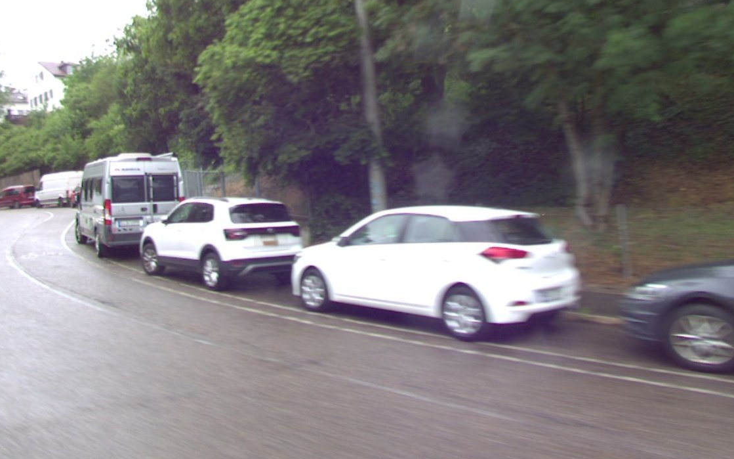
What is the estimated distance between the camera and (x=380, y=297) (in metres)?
8.33

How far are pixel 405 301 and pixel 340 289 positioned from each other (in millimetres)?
1130

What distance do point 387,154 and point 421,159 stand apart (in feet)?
22.7

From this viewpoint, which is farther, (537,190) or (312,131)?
(537,190)

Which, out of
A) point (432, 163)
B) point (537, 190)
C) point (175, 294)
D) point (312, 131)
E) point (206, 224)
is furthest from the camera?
point (432, 163)

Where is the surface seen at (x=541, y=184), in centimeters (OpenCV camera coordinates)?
(444, -114, 1722)

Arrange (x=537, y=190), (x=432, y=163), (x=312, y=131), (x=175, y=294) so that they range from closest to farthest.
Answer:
1. (x=175, y=294)
2. (x=312, y=131)
3. (x=537, y=190)
4. (x=432, y=163)

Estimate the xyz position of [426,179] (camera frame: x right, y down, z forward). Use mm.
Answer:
(1668, -1395, 18891)

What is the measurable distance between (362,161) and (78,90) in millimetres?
55551

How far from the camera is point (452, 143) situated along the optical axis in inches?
833

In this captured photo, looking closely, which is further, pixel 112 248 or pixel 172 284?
pixel 112 248

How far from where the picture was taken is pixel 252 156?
15.0 m

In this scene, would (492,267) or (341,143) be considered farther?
(341,143)

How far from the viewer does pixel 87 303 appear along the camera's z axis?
395 inches

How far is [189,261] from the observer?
11693 mm

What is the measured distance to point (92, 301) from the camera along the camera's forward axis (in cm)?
1011

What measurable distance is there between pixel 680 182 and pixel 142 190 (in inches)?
498

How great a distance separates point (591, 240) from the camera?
11.1 metres

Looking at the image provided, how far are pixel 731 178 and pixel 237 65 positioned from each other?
11.2 m

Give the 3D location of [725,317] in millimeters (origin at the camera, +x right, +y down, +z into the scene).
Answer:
(3117, 742, 6061)

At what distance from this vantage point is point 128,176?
1548 centimetres

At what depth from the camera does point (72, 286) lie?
11726 millimetres

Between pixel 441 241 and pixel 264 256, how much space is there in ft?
14.0
